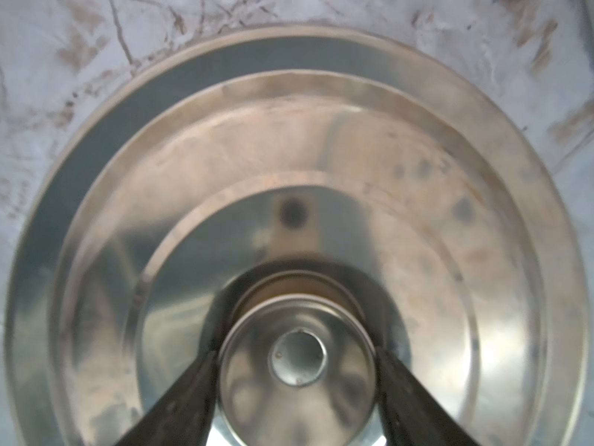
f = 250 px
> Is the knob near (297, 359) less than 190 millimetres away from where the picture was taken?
yes
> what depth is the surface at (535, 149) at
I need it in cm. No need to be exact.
11 centimetres
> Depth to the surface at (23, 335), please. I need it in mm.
115 millimetres
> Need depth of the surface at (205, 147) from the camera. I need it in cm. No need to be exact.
11 centimetres
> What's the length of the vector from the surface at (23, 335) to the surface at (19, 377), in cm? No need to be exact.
2 centimetres
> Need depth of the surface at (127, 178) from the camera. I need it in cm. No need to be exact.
11 centimetres
